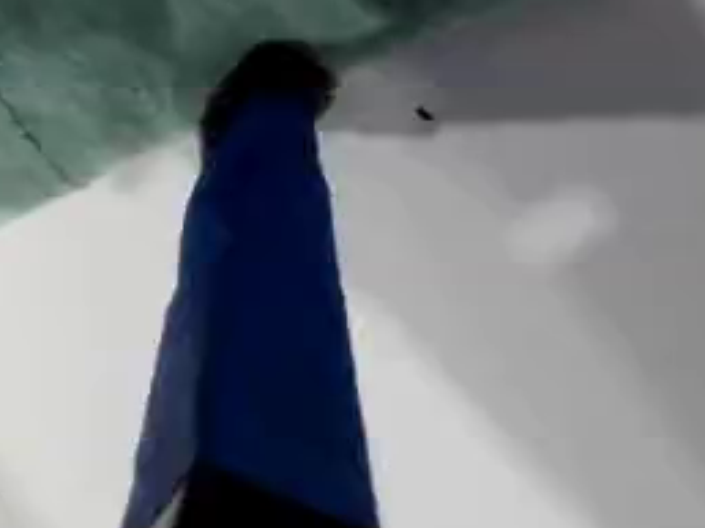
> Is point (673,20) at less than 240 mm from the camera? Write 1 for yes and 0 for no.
1
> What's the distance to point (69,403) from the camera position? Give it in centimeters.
The camera is 17.5 cm from point (69,403).
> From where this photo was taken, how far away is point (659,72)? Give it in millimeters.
Looks like 115 mm.
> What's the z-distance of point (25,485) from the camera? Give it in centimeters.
It's about 19.0 cm away.
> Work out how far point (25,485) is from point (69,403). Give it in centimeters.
Somewhere around 2.2 cm.
